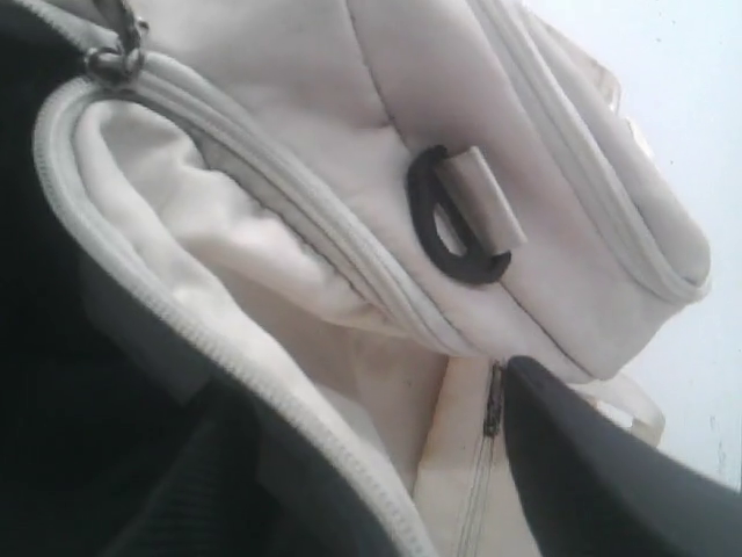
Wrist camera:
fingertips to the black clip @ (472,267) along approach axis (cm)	7.4
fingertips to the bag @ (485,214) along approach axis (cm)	7.9
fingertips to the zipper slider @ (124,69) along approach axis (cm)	5.1
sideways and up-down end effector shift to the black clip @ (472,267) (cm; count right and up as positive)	(3.3, 0.5)
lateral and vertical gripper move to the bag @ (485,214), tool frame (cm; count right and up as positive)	(3.7, 2.1)
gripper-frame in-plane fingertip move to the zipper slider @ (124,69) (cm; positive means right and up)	(-6.2, 6.7)
